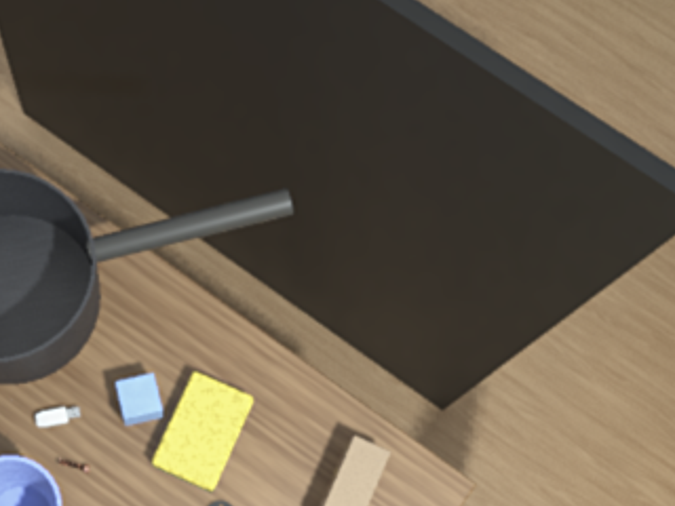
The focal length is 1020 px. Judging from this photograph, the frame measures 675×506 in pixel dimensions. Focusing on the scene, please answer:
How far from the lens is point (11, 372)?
83.7 cm

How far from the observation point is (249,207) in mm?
848

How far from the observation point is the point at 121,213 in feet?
5.753

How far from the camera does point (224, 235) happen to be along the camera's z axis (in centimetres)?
167.0

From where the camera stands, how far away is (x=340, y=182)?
1277 mm

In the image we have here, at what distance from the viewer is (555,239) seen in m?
1.096

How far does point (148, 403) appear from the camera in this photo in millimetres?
865

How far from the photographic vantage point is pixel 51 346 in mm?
818

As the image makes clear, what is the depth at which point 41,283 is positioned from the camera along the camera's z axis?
91.7 cm
